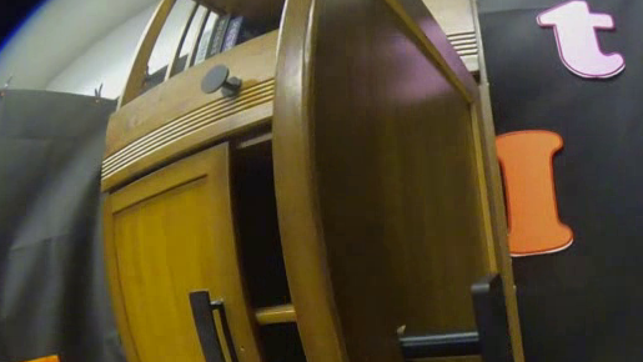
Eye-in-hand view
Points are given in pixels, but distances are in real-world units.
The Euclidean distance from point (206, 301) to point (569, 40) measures 1.041 meters.
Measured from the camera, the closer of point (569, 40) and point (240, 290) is point (240, 290).
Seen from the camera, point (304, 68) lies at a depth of 0.128 meters.
